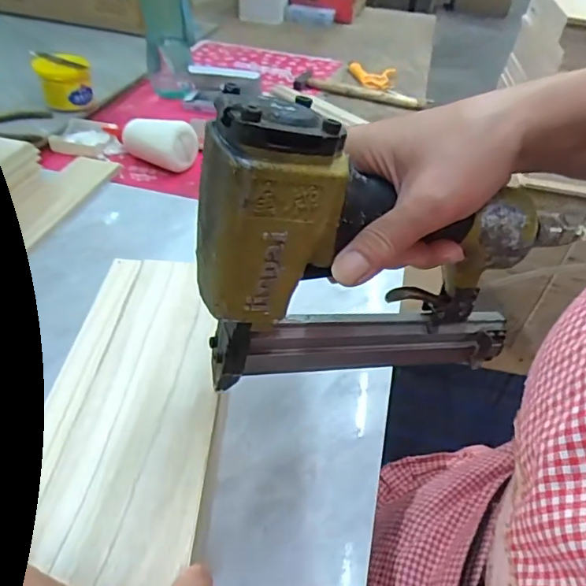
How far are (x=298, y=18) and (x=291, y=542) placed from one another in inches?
52.12

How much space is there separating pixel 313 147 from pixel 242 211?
4.0cm

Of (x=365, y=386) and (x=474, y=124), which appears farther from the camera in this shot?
(x=365, y=386)

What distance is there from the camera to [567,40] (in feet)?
1.835

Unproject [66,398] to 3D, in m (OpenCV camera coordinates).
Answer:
(-0.137, 0.064, 0.298)

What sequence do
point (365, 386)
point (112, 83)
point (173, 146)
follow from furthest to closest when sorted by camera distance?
point (112, 83) > point (173, 146) > point (365, 386)

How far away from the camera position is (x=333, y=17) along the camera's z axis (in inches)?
52.04

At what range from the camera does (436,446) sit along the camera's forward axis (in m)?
0.941

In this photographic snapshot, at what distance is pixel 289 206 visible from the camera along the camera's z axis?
216 mm

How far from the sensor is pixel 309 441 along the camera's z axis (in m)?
0.361

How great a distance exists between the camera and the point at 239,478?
0.331 meters

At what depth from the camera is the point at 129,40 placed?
3.381ft

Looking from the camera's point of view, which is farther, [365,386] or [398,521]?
[365,386]

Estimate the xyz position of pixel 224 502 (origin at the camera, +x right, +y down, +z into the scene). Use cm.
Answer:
(-4.4, 13.6, 31.9)

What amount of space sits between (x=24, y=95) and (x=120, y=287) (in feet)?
2.025

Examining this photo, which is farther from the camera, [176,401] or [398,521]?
[398,521]

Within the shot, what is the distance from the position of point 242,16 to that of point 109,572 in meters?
1.348

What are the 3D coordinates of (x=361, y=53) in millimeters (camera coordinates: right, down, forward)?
(158, -553, 1142)

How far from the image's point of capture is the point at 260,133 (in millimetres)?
199

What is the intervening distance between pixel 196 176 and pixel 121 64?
0.418m

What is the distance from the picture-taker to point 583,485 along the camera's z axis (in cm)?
13.5

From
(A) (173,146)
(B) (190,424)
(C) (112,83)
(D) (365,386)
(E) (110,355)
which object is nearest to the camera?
(B) (190,424)

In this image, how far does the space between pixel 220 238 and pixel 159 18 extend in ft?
2.487
